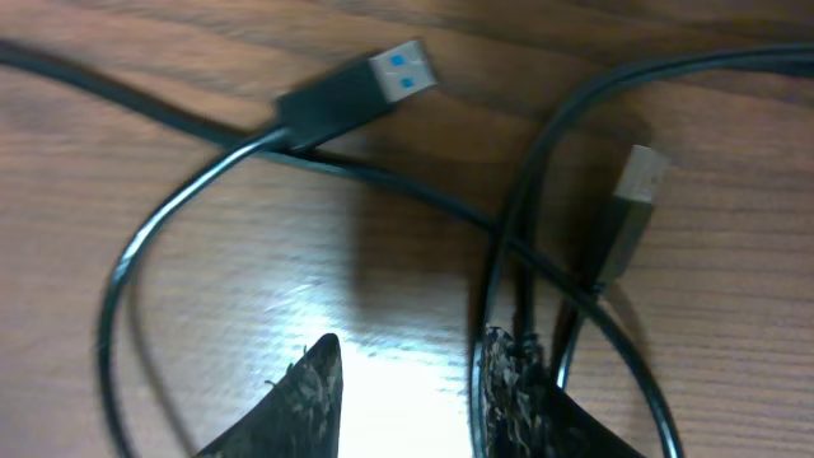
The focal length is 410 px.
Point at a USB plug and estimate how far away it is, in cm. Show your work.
Pixel: (351, 96)
Edge pixels: (284, 127), (427, 60)
Size in the image = sqrt((427 - 284)^2 + (127 - 60)^2) = 158 px
Real size ≈ 4.1 cm
Depth = focal length * real size / size in the image = 410 * 4.1 / 158 = 10.6 cm
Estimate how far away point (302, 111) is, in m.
0.105
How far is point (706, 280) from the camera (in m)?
0.112
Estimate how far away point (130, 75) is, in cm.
11.5
